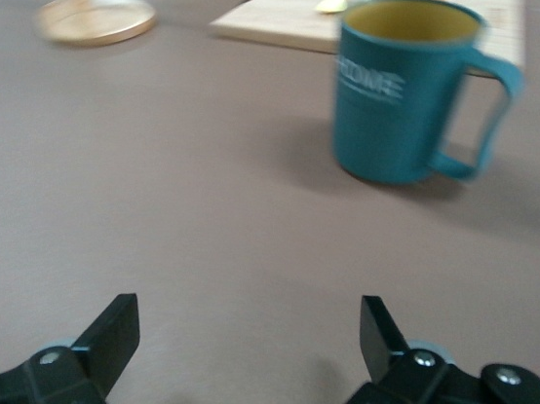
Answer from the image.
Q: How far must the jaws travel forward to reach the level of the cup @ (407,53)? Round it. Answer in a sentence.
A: The gripper's remaining advance to be level with the cup @ (407,53) is 0.03 meters.
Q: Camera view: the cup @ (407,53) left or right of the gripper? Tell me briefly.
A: The cup @ (407,53) lies to the gripper's right.
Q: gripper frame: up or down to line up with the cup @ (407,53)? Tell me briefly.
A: It's up.
